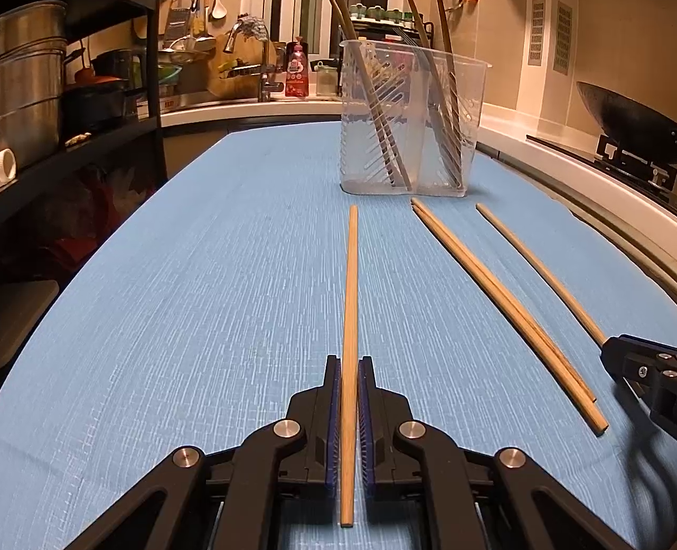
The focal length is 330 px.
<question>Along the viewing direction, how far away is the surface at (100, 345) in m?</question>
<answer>0.132</answer>
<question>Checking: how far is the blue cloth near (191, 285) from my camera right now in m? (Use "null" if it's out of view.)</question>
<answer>0.180</answer>
